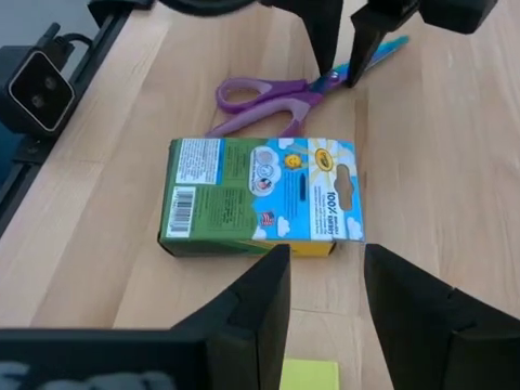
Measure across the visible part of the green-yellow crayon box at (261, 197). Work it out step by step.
Physical size ≈ 11.6 cm
Edge pixels: (164, 197), (360, 197)
Size in the image = 360 - 164 = 196 px
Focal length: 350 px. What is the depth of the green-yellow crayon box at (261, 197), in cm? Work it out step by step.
Distance = focal length · physical size / size in the image = 350 · 11.6 / 196 = 20.7 cm
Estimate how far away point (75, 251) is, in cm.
21.8
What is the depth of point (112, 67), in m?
0.30
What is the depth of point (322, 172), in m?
0.22
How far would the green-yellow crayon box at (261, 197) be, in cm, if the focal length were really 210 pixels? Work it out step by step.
Distance = focal length · physical size / size in the image = 210 · 11.6 / 196 = 12.4 cm
